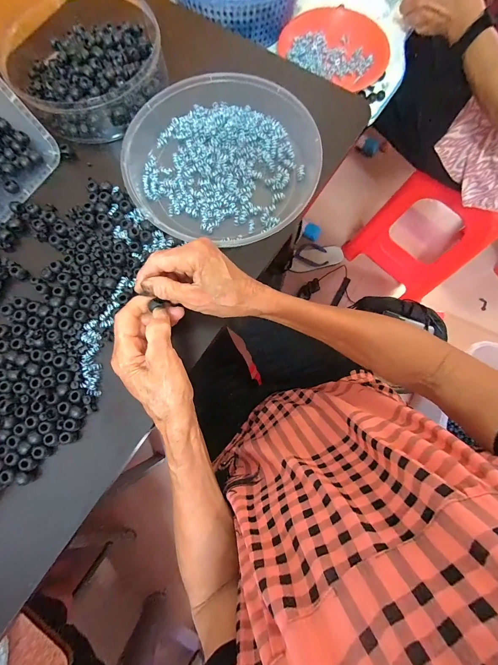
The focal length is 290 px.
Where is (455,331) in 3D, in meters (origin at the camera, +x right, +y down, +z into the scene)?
(0.881, -0.006, 1.220)

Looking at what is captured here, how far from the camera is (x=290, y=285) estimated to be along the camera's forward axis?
3.730 ft

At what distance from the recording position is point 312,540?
21.0 centimetres

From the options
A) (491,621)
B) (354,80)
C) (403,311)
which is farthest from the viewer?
(403,311)

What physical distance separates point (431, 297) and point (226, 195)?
1216 millimetres

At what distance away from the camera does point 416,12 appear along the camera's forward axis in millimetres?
508

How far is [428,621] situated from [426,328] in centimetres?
67.2

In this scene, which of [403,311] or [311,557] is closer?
[311,557]

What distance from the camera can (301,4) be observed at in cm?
57.1

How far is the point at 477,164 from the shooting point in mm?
584

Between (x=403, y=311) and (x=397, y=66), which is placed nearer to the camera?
(x=397, y=66)

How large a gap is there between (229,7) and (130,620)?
1.618 meters

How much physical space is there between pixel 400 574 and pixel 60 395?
33.0 centimetres

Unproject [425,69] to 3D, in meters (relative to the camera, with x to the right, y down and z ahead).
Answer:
(0.354, -0.525, 0.573)

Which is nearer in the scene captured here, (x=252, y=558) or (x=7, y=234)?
(x=252, y=558)

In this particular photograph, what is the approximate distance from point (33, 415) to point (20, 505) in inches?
8.63

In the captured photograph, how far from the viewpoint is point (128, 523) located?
989 mm

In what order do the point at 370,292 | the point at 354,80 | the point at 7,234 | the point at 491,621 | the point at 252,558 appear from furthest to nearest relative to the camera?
the point at 370,292 > the point at 354,80 > the point at 7,234 > the point at 252,558 > the point at 491,621

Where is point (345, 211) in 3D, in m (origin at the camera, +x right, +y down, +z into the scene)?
(0.414, -0.521, 1.232)

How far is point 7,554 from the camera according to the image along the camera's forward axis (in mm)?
377

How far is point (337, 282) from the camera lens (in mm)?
1127

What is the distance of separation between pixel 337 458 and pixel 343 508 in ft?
0.230

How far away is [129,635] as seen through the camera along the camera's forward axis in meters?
0.942
